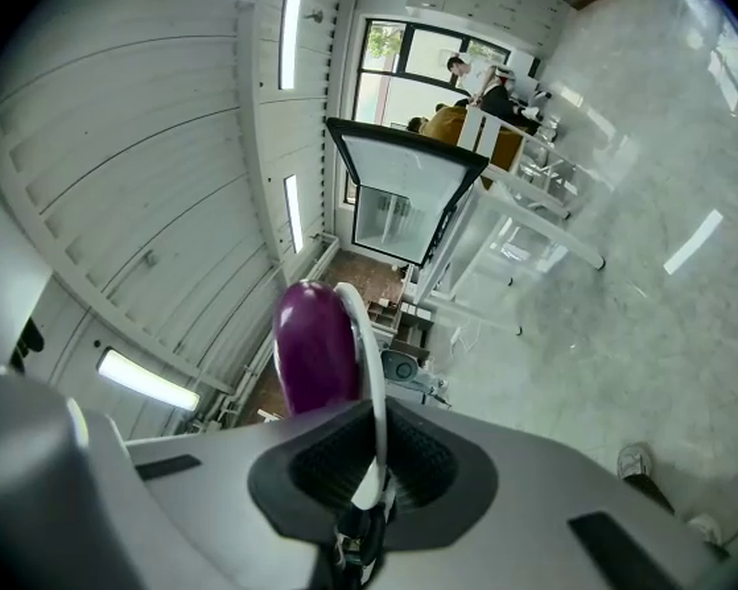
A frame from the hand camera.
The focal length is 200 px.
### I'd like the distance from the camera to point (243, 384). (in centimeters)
Roughly 259 centimeters from the viewpoint.

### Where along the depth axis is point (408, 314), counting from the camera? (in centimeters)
362 centimeters.

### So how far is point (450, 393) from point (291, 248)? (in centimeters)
It comes to 345 centimeters.

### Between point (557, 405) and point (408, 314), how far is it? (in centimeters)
Approximately 299 centimeters.

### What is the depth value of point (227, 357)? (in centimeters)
It's 263 centimeters away.

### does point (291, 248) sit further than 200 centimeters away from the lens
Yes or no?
yes

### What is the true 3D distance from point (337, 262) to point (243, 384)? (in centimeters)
Estimated: 320 centimeters.

